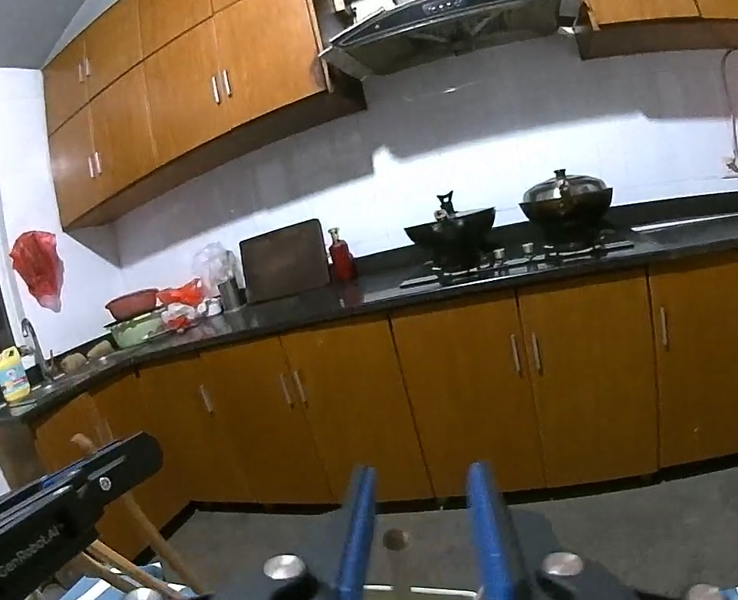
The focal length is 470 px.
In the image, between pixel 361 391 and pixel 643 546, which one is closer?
pixel 643 546

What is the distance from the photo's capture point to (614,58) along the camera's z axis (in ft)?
4.897

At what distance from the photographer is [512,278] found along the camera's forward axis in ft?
4.112

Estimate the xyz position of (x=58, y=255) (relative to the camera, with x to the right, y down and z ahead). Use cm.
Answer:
(-159.9, -27.2, 205.3)

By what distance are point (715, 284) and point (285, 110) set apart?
1.523 meters

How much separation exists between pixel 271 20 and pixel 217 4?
11.77 inches

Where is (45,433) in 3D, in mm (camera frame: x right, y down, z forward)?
(-1160, 421, 1340)

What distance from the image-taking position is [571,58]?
1.554 meters

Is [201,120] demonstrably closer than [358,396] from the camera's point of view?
No

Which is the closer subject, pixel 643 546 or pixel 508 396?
pixel 643 546

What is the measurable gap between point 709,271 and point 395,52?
1.286m

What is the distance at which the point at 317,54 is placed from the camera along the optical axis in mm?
1506

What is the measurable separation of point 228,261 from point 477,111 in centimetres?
128.4

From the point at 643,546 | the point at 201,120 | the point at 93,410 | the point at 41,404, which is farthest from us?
the point at 201,120

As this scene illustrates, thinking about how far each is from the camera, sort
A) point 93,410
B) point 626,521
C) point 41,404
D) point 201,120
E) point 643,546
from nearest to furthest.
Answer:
point 643,546 < point 626,521 < point 41,404 < point 93,410 < point 201,120

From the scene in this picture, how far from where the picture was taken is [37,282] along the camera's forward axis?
1.909 metres

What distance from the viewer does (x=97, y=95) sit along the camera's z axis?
6.146ft

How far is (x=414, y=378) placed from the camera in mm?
1419

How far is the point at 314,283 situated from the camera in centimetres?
202.6

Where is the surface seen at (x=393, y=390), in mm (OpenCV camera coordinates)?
(76, 278, 1451)

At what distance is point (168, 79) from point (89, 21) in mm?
833

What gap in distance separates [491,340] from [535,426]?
0.306 metres

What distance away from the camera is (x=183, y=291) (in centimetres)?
221.9
